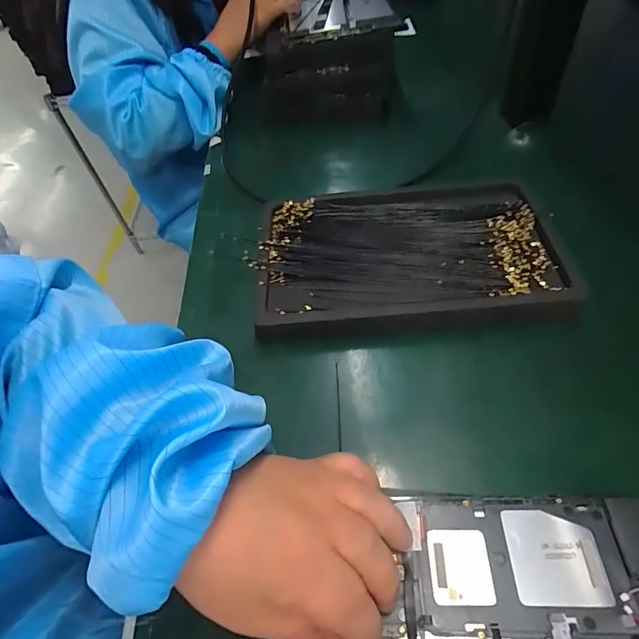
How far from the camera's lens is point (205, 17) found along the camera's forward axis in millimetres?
651

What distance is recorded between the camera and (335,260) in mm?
364

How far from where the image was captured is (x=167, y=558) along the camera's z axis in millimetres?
155

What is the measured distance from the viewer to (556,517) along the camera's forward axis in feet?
0.715

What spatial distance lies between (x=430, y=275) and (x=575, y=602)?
22.3cm

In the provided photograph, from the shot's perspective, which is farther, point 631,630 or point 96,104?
point 96,104

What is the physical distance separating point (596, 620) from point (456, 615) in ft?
0.197

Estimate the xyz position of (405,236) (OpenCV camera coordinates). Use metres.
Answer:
(0.074, -0.072, 0.371)

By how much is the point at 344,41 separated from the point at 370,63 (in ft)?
0.138

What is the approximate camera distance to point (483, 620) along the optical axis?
0.195m

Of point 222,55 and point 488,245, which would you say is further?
point 222,55

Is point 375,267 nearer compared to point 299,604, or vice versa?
point 299,604

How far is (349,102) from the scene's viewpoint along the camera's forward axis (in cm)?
53.5

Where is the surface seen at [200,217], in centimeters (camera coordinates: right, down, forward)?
(-12.5, -10.8, 45.1)

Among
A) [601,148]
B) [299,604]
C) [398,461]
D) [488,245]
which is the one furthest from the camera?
[601,148]

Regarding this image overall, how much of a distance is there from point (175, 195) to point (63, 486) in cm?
64.2

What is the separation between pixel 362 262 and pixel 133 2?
509 millimetres

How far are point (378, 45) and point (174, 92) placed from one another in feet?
0.829

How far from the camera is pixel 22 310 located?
8.75 inches

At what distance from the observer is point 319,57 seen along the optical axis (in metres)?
0.514

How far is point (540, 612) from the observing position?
19.5 cm

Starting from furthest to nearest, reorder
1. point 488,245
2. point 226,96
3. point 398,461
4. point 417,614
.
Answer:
point 226,96 > point 488,245 > point 398,461 > point 417,614

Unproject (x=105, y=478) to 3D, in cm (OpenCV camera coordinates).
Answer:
(-8.5, 6.3, 17.1)
